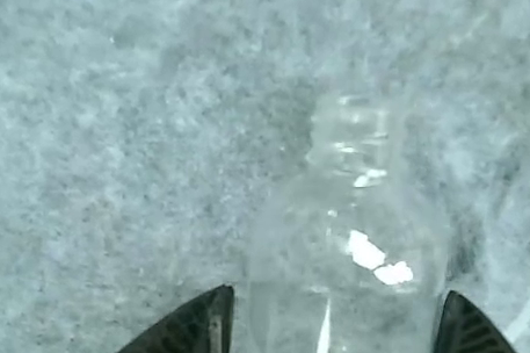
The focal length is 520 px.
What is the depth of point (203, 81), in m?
0.116
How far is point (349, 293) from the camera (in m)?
0.126
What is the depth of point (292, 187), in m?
0.123
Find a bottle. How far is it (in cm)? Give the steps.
Position in the image: (348, 263)
Endpoints: (249, 289), (441, 292)
Span in pixels = sqrt((441 - 249)^2 + (292 - 289)^2) = 192 px
Physical span: about 4.7 cm
Distance = focal length * physical span / span in pixels = 520 * 4.7 / 192 = 12.7 cm
